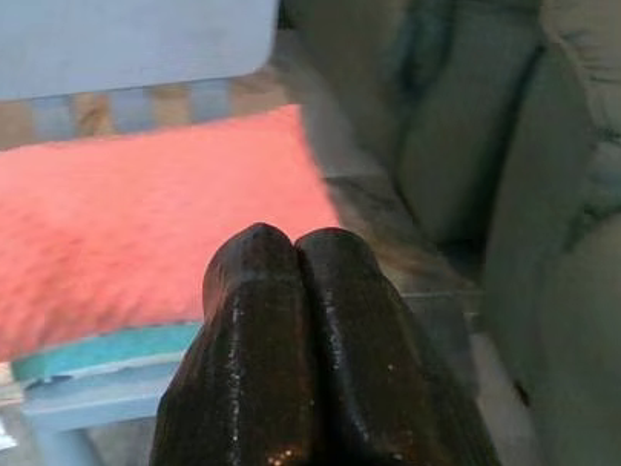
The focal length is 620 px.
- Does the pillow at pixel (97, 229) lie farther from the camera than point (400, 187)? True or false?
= False
